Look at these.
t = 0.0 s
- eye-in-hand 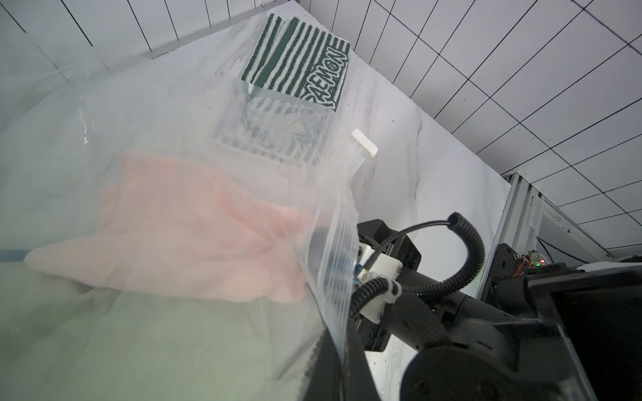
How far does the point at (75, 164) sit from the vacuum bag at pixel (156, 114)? Approximately 119 mm.
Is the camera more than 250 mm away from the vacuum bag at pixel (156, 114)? Yes.
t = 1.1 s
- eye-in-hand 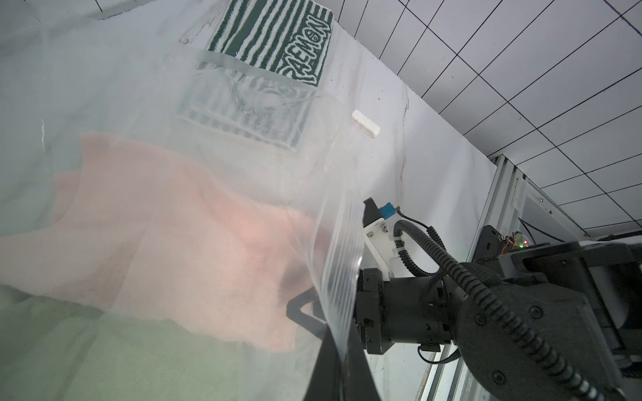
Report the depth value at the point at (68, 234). It's roughly 242 mm from the lens.
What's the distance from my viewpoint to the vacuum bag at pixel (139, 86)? Looks like 324 mm.
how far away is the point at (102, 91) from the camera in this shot About 307 mm from the camera.
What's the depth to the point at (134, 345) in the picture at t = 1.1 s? Depth: 237 mm.
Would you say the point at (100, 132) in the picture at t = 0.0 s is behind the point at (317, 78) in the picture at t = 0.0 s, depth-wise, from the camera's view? No.
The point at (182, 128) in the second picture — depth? Roughly 319 mm from the viewpoint.
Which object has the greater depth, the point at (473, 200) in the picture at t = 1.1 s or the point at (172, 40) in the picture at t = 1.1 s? Farther: the point at (473, 200) in the picture at t = 1.1 s
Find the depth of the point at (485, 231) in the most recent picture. The depth is 440 mm.
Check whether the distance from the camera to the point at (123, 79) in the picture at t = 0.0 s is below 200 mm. No.
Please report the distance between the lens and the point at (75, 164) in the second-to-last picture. Its depth is about 302 mm.
